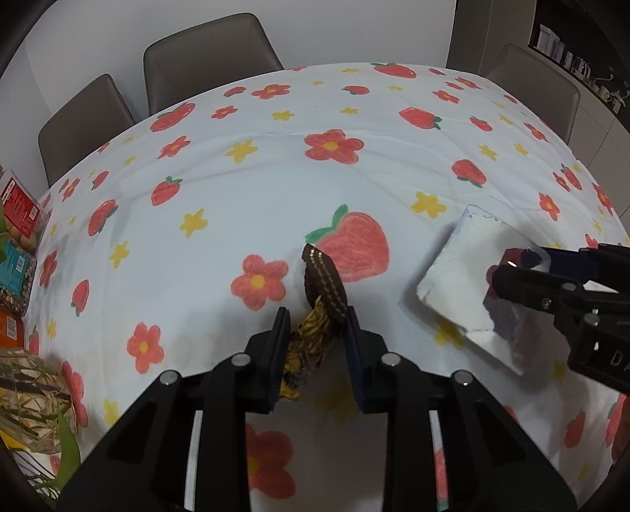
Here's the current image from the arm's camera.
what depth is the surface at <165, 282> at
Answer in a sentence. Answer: In camera coordinates, the surface at <165, 282> has a depth of 14.4 centimetres.
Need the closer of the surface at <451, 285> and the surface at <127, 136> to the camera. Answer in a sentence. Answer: Comparing the surface at <451, 285> with the surface at <127, 136>, the nearer to the camera is the surface at <451, 285>.
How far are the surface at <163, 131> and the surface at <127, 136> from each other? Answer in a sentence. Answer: As the crow flies, the surface at <163, 131> to the surface at <127, 136> is 11.0 centimetres.
